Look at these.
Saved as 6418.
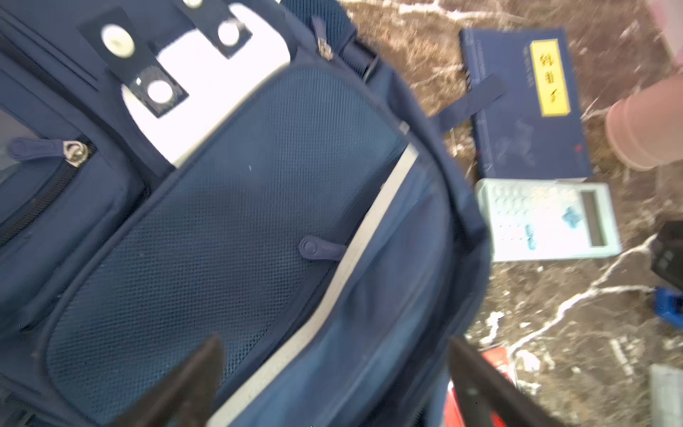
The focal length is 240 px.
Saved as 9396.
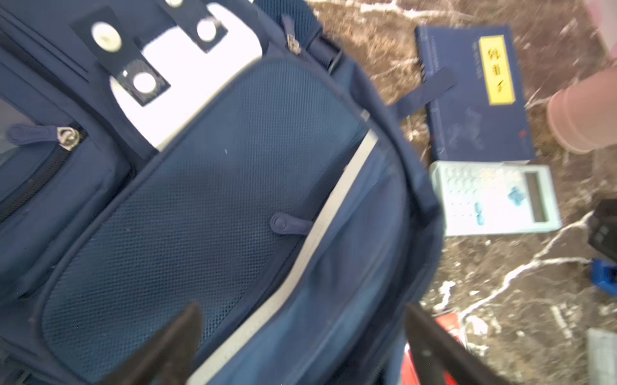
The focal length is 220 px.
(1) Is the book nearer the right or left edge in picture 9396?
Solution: Right.
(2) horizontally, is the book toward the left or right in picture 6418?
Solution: Right.
